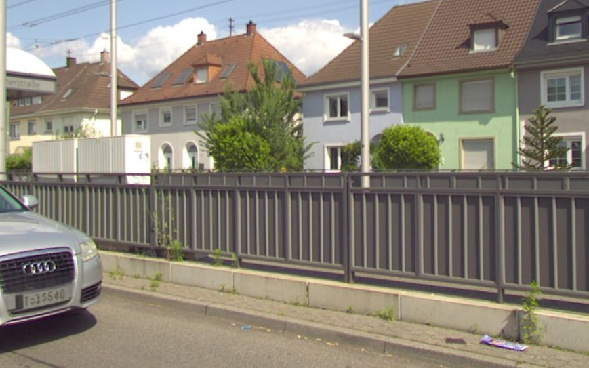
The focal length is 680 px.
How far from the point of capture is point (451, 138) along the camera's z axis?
3403cm

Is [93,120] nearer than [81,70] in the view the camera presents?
Yes

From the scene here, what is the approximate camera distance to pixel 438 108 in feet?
113

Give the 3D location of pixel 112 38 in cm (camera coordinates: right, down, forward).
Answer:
(-722, -557, 2642)

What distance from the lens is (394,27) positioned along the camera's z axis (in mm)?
40049

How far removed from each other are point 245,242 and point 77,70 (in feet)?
195

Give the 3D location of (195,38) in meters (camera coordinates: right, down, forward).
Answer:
(-7.74, -11.01, 52.13)

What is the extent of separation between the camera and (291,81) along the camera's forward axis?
3990cm

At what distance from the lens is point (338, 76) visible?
38.5 m

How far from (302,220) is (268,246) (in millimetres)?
488

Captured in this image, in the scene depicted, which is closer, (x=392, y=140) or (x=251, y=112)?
(x=392, y=140)

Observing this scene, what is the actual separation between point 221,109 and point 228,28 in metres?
10.4

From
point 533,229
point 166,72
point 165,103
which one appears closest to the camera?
point 533,229

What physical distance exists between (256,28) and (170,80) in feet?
24.7

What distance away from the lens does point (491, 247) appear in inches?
203

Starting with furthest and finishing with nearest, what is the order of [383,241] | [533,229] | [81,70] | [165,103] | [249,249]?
[81,70] > [165,103] > [249,249] > [383,241] > [533,229]

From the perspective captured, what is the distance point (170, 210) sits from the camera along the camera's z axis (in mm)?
7593

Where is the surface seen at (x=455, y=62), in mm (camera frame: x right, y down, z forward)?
(8124, -5983, 34170)

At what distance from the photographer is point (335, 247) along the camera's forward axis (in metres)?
6.17

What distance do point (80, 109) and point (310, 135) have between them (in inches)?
927

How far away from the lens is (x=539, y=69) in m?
31.1

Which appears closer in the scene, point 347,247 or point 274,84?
point 347,247

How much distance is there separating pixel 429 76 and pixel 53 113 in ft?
114
